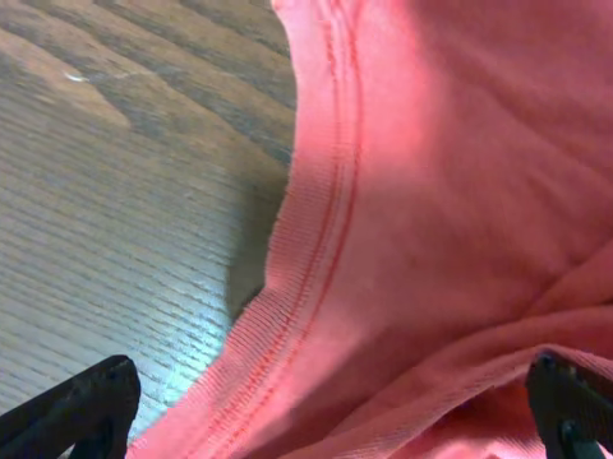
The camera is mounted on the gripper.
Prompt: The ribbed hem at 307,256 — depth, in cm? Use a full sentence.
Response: From the lens, the ribbed hem at 307,256 is about 13.6 cm away.

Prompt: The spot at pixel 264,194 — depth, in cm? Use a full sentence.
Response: From the lens, the spot at pixel 264,194 is about 13.8 cm away.

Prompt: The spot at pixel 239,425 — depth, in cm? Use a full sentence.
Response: From the lens, the spot at pixel 239,425 is about 13.8 cm away.

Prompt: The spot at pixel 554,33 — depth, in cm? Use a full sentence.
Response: From the lens, the spot at pixel 554,33 is about 12.8 cm away.

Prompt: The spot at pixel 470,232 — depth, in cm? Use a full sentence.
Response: From the lens, the spot at pixel 470,232 is about 13.1 cm away.

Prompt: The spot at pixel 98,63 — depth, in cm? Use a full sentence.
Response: From the lens, the spot at pixel 98,63 is about 14.5 cm away.

